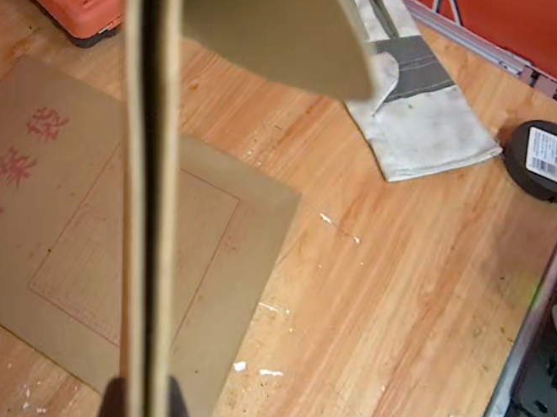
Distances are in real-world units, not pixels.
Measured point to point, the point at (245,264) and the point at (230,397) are 106 millimeters apart.
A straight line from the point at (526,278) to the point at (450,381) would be 129 millimeters long.
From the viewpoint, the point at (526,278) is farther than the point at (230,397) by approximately 111 millimeters.
